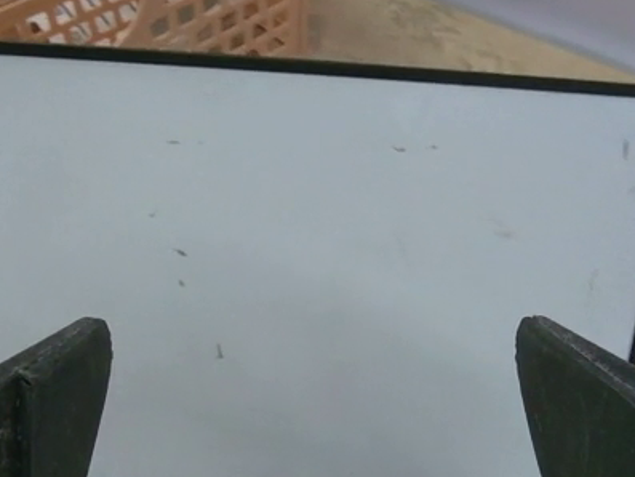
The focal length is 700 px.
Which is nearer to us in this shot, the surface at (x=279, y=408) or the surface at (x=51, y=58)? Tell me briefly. Closer: the surface at (x=51, y=58)
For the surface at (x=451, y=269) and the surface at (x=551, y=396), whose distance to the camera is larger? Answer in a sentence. That would be the surface at (x=451, y=269).
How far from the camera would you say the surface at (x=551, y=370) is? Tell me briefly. Close to 5.0 in.
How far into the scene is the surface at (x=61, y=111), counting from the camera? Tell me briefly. Depth: 10.8 in.
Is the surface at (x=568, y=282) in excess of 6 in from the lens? yes
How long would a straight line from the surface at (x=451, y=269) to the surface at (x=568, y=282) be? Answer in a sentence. I get 2.1 in.
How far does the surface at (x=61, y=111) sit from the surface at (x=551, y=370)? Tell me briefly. Approximately 8.6 in.
